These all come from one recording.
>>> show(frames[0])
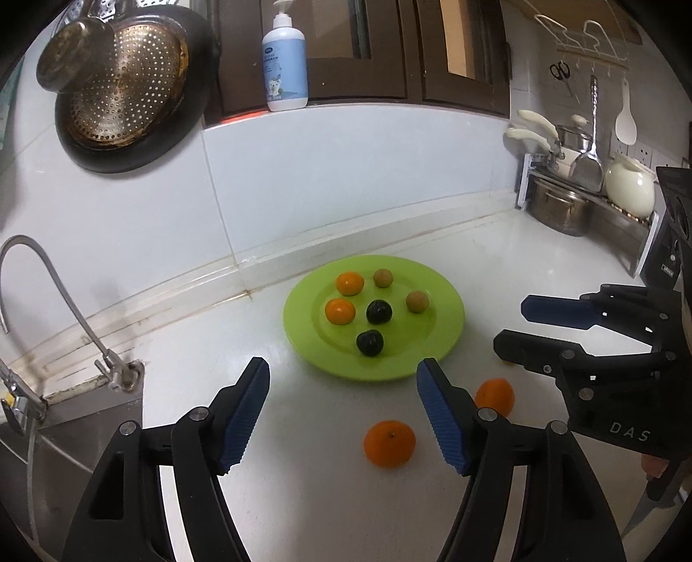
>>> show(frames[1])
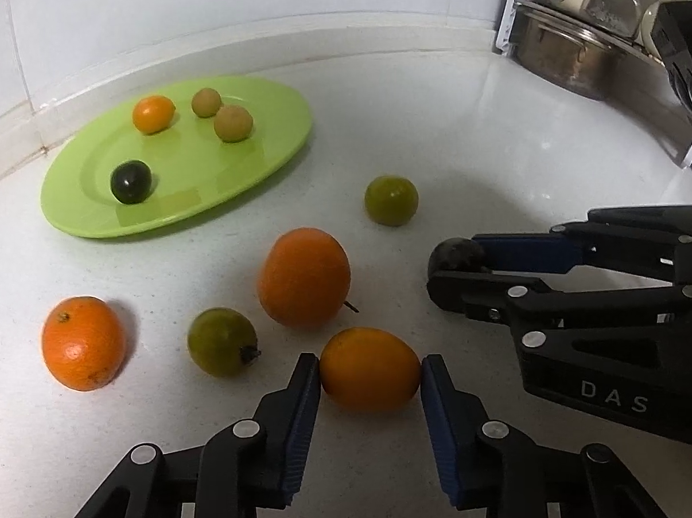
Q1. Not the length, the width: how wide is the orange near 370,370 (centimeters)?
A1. 3.3

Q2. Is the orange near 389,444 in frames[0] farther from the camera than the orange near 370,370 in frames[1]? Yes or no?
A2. Yes.

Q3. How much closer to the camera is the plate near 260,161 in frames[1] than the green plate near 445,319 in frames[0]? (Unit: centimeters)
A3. 9.6

